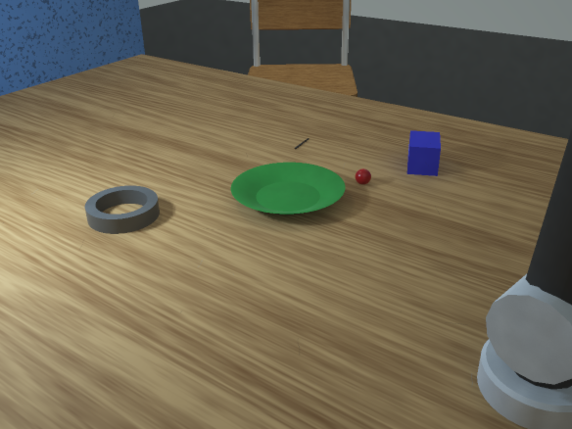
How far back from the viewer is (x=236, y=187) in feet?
3.091

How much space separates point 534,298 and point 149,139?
841mm

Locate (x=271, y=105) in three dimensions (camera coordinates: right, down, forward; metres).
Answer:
(-0.031, -0.240, 1.329)

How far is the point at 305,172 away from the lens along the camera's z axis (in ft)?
3.272

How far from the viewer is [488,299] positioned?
0.720 meters

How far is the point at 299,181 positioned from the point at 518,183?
1.160ft

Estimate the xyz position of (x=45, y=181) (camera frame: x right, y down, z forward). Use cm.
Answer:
(-40.4, -5.5, 101.2)

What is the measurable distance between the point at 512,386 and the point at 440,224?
349mm

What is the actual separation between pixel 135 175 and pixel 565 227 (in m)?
0.731

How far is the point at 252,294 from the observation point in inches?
28.89

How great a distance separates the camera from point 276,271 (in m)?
0.774

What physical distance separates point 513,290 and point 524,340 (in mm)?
44

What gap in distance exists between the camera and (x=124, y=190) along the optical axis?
3.046 ft

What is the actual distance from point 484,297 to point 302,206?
307 mm

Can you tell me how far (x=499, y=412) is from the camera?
0.564m

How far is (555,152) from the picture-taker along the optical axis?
1086 mm

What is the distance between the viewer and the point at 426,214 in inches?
35.29

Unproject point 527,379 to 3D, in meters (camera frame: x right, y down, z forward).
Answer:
(0.220, 0.150, 0.556)
